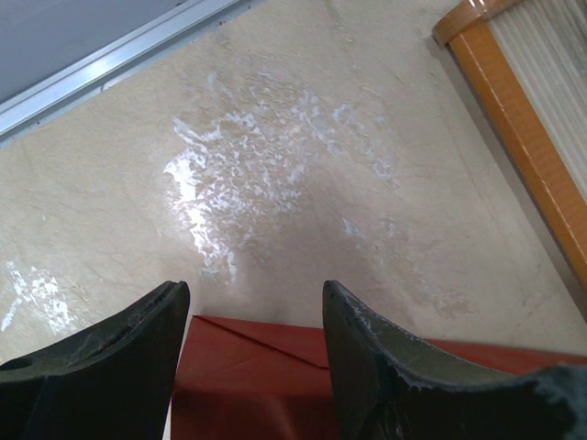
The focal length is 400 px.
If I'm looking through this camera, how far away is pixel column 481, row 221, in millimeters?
231
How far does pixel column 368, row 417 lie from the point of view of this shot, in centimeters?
8.1
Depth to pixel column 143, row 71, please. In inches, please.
8.1
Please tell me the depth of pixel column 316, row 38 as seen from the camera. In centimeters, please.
21.9
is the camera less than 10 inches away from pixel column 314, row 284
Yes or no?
yes
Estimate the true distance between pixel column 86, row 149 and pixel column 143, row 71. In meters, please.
0.051
